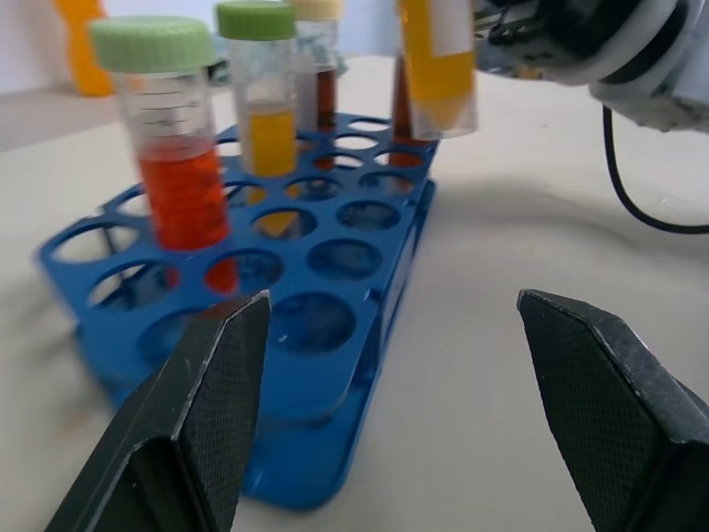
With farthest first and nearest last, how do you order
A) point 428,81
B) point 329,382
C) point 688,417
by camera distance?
point 428,81
point 329,382
point 688,417

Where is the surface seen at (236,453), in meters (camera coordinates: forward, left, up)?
(0.074, 0.020, -0.032)

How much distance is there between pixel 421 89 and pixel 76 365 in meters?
0.178

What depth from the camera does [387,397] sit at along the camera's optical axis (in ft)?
0.538

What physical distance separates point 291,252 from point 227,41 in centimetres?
9.7

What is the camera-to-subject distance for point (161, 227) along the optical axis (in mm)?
160

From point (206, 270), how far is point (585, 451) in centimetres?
12.8

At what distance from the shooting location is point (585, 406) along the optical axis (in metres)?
0.074

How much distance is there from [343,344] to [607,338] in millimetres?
73

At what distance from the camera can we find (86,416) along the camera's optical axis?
0.154 metres

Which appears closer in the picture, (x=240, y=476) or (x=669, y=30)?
(x=240, y=476)

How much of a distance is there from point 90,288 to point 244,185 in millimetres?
93

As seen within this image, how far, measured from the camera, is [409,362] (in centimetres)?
17.9

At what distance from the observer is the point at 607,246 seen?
0.256 meters

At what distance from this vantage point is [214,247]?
167 mm

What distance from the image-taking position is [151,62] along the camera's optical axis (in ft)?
0.405

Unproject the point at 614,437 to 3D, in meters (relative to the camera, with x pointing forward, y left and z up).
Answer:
(0.066, -0.039, -0.026)

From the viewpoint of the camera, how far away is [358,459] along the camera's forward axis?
14.3 centimetres

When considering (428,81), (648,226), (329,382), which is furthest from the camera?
(648,226)

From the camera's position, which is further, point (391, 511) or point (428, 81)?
point (428, 81)

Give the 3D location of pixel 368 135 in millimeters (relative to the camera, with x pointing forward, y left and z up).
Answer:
(275, -8, 84)

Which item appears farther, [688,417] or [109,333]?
[109,333]
